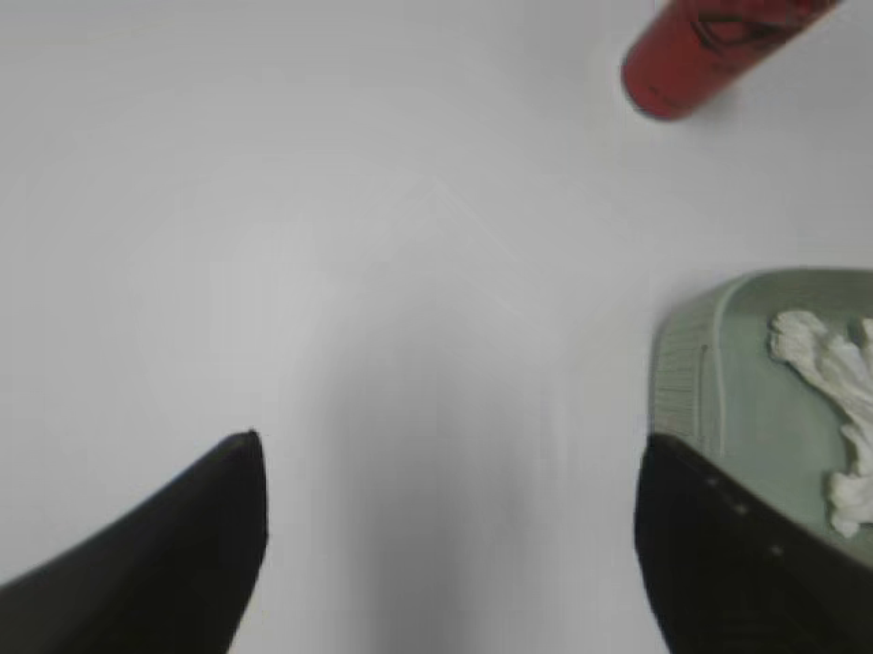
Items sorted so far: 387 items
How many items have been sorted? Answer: 387 items
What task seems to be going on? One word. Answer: Tidying
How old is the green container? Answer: Can't tell from the photo
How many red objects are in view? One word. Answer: One
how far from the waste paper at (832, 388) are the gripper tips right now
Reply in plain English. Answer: 39.8 centimeters in a straight line.
